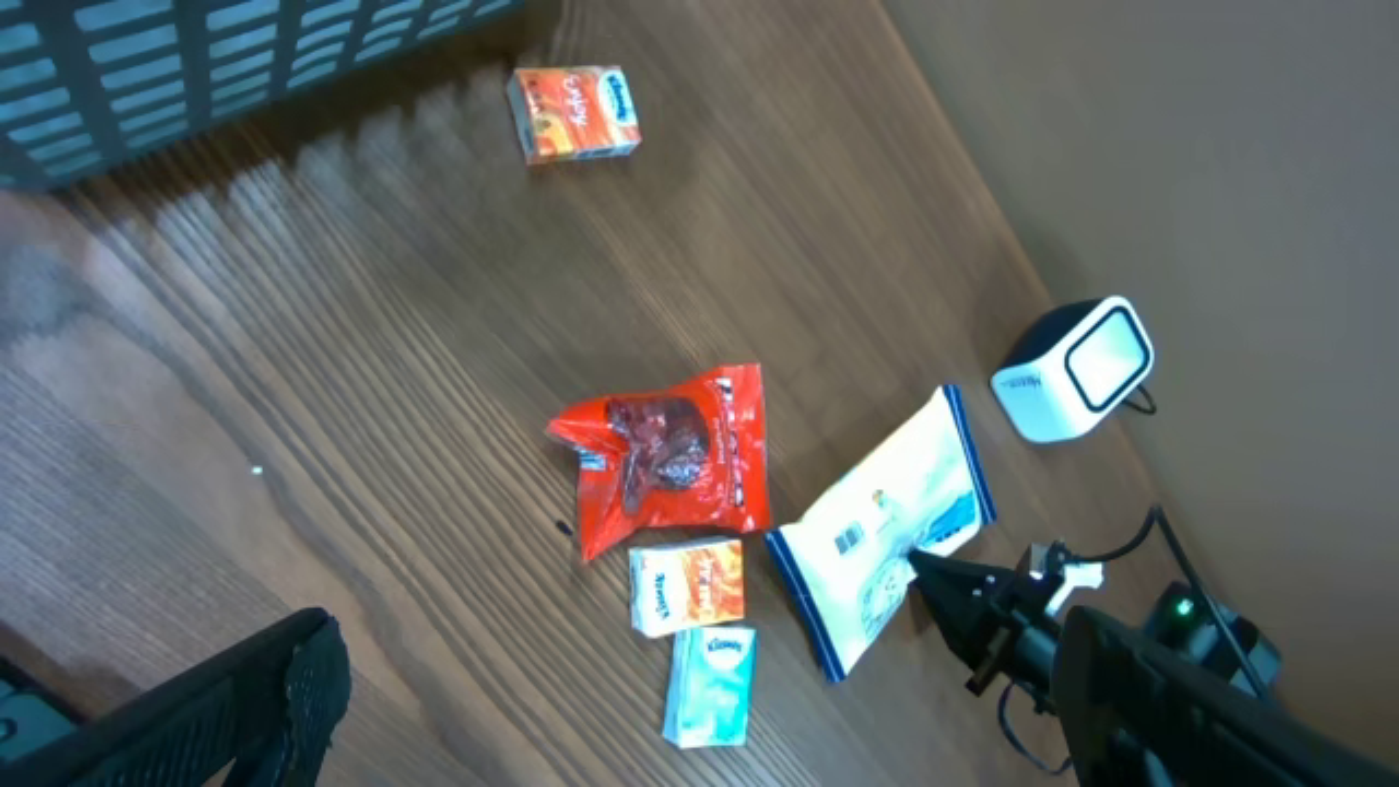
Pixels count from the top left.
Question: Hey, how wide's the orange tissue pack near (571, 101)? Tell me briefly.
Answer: Roughly 7.5 cm.

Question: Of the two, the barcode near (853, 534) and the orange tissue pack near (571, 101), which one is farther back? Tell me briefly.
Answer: The barcode is more distant.

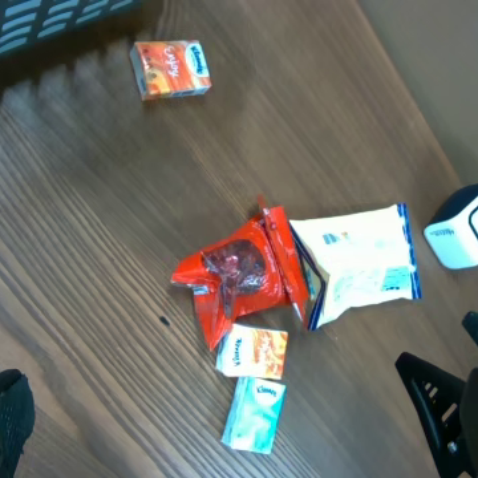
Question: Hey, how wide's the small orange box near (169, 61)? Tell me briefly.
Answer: Roughly 7.5 cm.

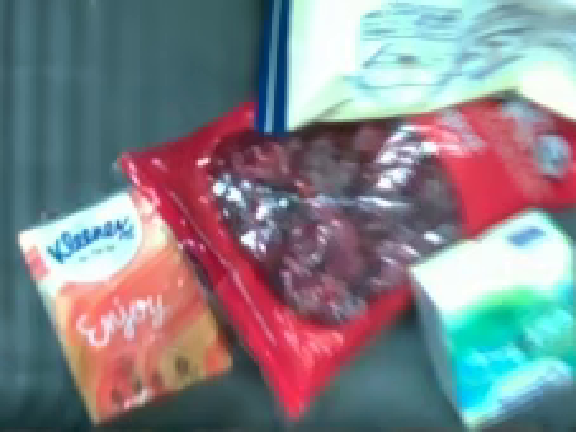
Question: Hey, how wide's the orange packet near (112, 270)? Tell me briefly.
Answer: Roughly 5.1 cm.

